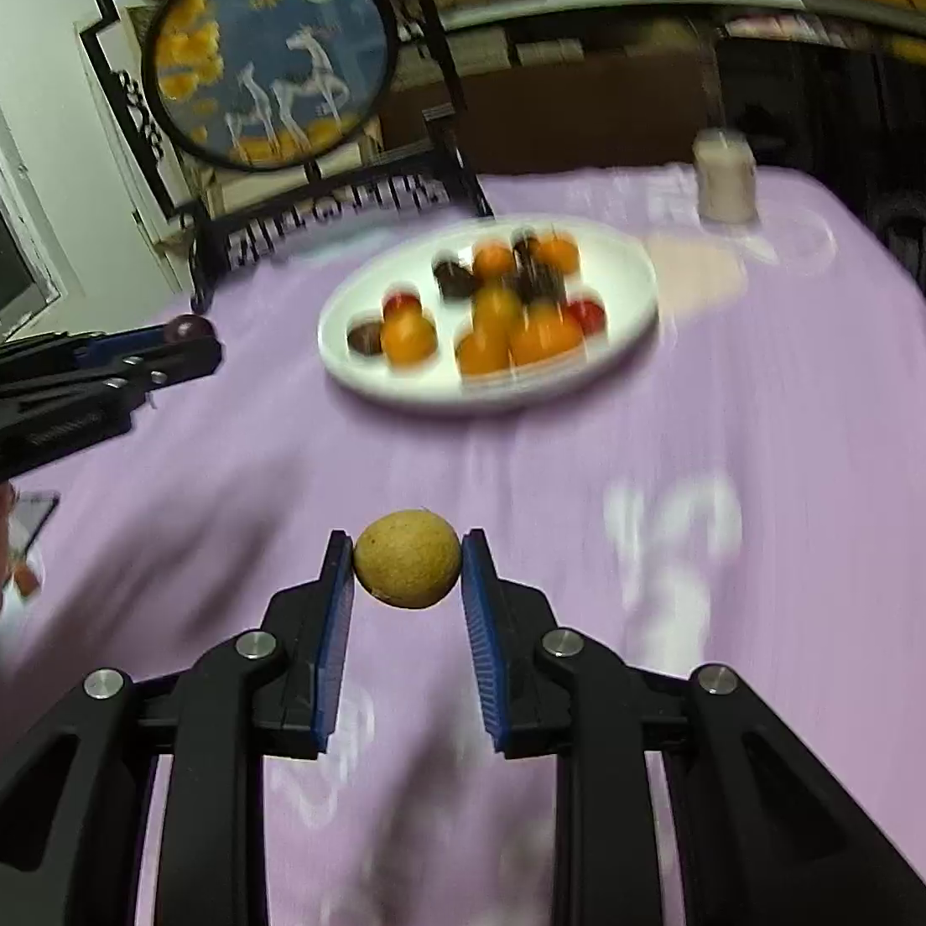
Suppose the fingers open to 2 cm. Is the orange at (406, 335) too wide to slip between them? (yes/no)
Yes
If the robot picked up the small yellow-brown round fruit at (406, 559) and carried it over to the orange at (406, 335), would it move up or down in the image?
Up
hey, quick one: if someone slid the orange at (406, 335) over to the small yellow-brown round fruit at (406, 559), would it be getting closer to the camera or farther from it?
Closer
